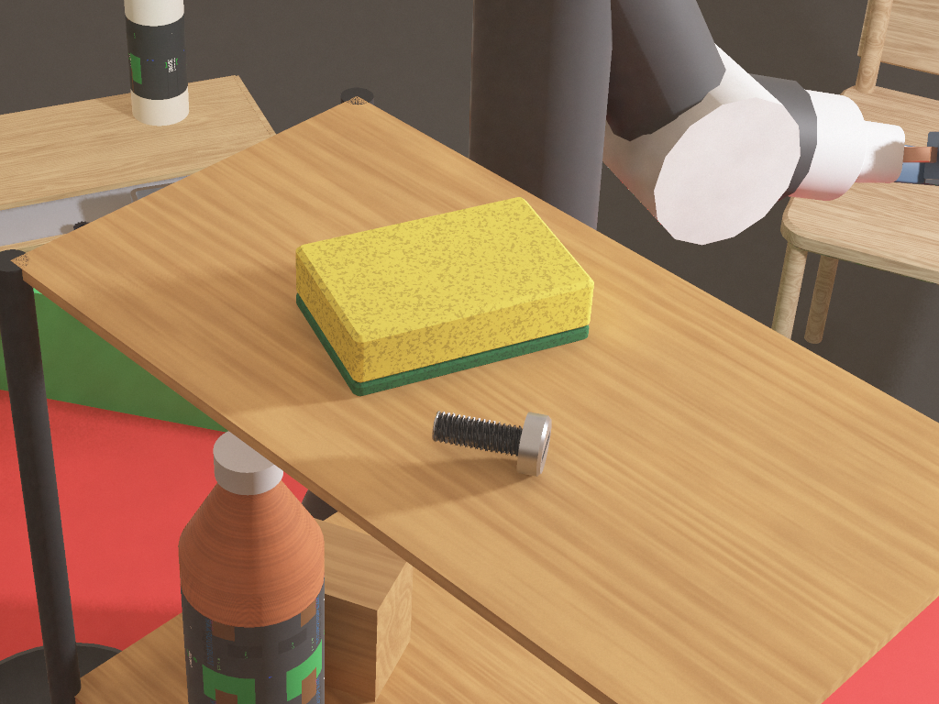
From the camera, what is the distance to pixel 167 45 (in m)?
2.44

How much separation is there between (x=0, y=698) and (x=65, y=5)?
2690mm

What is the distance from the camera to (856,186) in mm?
2510

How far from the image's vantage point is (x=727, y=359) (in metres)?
0.75

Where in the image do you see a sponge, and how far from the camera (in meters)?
(441, 294), 0.728 meters

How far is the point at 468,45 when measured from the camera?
3.69m

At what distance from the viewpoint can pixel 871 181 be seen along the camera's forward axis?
114.0 centimetres

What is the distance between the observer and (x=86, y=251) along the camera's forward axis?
2.585ft

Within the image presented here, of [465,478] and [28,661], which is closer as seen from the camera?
[465,478]

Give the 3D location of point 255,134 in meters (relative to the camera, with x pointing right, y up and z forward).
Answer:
(-0.285, 0.290, 2.502)

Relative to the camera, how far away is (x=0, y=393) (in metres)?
1.54

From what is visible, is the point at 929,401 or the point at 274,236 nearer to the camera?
the point at 274,236

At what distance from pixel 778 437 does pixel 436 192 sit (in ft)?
0.68

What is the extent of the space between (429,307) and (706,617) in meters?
0.17

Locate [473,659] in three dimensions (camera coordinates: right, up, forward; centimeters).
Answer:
(0.2, -16.0, 97.4)

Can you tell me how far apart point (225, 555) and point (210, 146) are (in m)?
1.71

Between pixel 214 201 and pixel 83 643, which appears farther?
pixel 83 643

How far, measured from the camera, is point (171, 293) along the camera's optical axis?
0.77m
